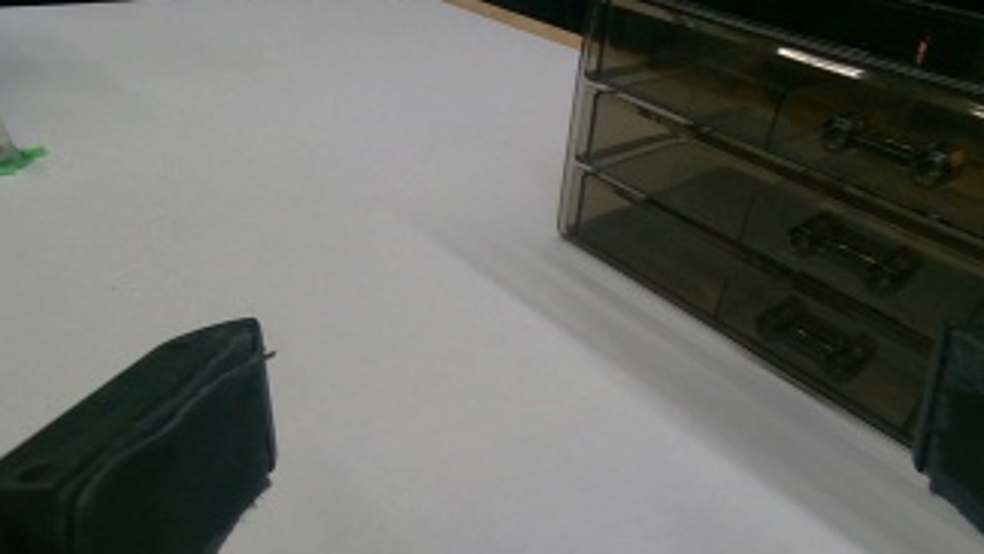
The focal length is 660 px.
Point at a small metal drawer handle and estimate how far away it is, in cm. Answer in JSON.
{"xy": [840, 349], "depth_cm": 20.8}
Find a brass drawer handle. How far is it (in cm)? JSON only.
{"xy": [885, 264], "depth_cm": 18.7}
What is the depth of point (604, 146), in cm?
25.4
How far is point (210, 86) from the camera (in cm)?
40.0
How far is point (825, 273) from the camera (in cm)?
20.3
